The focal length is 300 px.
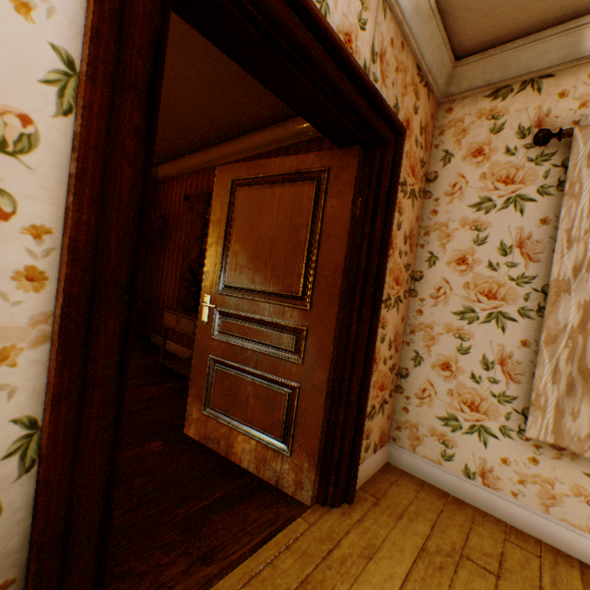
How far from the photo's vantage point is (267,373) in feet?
6.82

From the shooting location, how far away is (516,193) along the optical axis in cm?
203

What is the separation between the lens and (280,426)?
6.54 feet

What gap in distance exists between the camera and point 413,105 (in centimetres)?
204

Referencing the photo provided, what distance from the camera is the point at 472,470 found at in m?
2.10

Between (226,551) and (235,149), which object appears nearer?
(226,551)

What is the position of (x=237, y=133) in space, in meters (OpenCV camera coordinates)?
(-0.74, -2.08, 3.79)

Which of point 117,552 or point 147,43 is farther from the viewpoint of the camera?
point 117,552

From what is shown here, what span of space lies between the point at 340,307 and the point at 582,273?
4.63 ft

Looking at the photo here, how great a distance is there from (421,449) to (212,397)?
170cm

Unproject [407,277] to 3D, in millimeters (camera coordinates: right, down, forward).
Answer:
(890, -143, 2344)

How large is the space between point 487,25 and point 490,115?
0.53 metres

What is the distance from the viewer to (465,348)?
217 centimetres

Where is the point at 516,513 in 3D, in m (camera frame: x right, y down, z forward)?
(1.44, 1.42, 1.92)

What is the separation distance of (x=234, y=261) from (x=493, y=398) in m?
2.10

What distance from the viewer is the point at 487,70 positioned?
2129 millimetres

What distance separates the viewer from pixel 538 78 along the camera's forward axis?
1.99 metres

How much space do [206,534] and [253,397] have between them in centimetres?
79

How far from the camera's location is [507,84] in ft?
6.83

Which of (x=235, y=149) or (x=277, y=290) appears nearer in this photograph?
(x=277, y=290)

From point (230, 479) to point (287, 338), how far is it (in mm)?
1033

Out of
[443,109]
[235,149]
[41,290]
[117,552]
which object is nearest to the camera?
[41,290]

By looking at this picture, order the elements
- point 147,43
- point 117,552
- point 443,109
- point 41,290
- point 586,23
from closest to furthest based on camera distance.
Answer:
point 41,290 → point 147,43 → point 117,552 → point 586,23 → point 443,109
